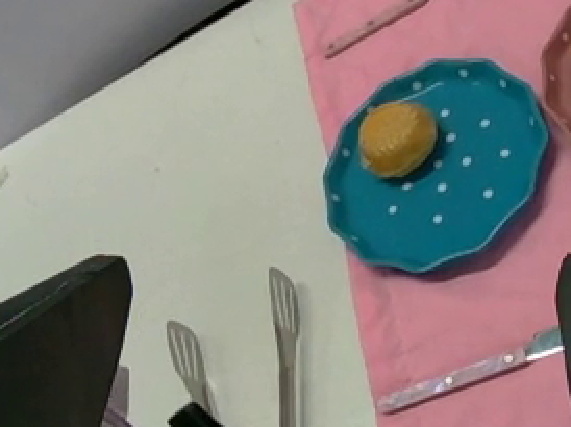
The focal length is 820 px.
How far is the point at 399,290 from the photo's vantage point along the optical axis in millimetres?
638

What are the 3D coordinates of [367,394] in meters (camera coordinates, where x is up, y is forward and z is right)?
(-0.137, 0.618, 0.063)

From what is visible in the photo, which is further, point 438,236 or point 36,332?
point 438,236

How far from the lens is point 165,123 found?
908 mm

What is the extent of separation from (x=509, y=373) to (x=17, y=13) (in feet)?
2.19

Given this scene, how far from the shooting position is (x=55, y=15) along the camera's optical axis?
3.063 feet

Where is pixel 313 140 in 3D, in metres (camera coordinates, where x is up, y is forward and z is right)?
(0.069, 0.769, 0.028)

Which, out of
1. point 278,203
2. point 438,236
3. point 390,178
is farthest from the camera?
point 278,203

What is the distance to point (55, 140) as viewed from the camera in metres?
1.01

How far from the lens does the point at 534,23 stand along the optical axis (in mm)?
678

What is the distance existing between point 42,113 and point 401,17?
49.8cm

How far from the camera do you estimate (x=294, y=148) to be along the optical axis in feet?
2.55

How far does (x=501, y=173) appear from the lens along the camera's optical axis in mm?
628

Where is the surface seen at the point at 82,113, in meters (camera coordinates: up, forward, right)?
(0.121, 1.008, -0.241)

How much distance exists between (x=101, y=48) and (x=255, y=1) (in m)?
0.20

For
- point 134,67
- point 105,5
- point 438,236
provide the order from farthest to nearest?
point 134,67, point 105,5, point 438,236

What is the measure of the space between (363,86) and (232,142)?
152mm

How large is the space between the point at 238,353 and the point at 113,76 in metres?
0.45

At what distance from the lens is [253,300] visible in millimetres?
723

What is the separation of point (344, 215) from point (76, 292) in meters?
0.57

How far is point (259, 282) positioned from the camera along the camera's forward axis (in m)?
0.73

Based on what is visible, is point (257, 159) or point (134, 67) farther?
point (134, 67)

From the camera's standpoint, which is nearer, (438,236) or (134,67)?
(438,236)
